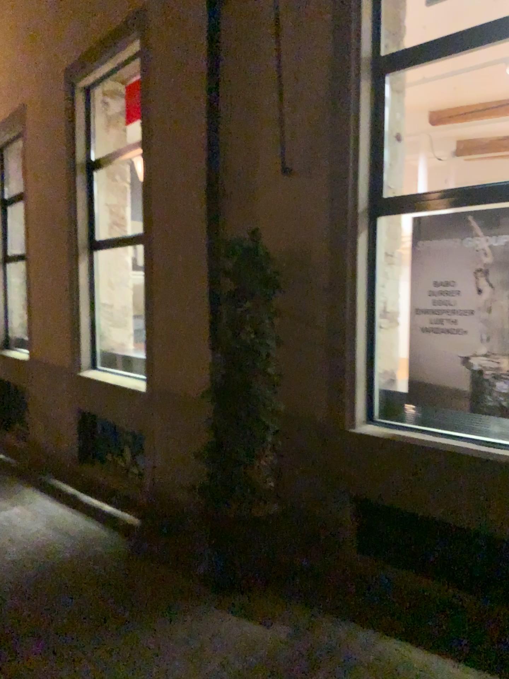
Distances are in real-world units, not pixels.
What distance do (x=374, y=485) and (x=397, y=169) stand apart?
2.19 meters

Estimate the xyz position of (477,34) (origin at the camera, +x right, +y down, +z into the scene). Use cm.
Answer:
(120, -160, 306)

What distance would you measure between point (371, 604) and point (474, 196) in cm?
231

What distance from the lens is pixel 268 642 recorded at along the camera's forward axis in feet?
9.28

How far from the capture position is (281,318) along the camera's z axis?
12.0 ft

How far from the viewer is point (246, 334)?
3.46 meters

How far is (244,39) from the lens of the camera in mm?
3945

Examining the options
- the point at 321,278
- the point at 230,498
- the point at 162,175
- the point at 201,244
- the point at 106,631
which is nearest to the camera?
the point at 106,631

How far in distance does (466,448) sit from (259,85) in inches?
105

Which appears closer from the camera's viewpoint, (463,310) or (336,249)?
(463,310)

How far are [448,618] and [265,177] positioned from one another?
283 cm

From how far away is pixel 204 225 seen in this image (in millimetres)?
4223

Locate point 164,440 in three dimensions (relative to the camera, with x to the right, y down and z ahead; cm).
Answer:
(-74, 89, 471)

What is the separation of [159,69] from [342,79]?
6.09 ft

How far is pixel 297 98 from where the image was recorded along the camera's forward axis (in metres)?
3.63

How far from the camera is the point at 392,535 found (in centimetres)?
342

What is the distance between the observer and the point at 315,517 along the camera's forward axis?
3.60 meters

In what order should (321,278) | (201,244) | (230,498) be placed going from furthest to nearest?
1. (201,244)
2. (321,278)
3. (230,498)

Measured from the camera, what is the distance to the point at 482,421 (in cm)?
315

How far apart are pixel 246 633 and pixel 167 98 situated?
3.84m

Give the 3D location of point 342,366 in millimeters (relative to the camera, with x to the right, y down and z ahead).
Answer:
(550, 211, 3541)

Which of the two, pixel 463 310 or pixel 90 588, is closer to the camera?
pixel 463 310

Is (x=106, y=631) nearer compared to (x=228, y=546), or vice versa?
(x=106, y=631)
